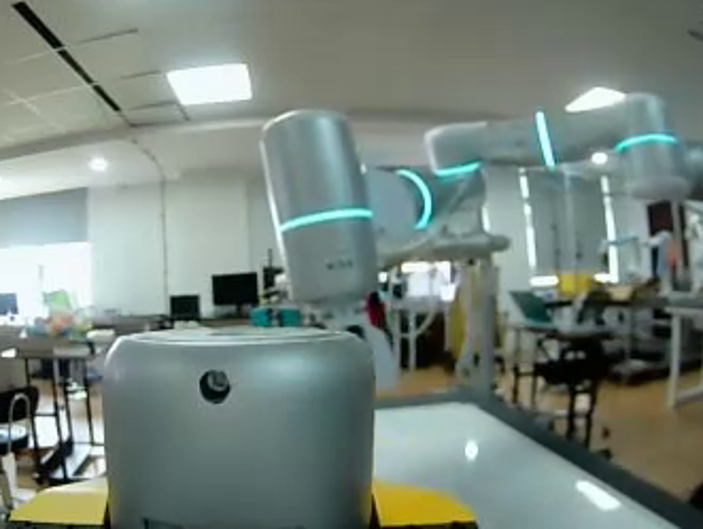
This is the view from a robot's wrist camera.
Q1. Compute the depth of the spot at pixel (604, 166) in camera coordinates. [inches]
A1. 183.4in

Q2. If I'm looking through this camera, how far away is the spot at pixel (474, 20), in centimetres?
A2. 258.8cm

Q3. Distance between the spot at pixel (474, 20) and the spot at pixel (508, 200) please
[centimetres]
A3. 249.8cm

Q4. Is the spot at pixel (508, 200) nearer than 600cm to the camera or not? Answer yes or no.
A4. yes

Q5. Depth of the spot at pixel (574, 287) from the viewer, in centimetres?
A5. 435.2cm

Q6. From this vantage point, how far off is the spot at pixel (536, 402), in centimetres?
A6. 286.0cm

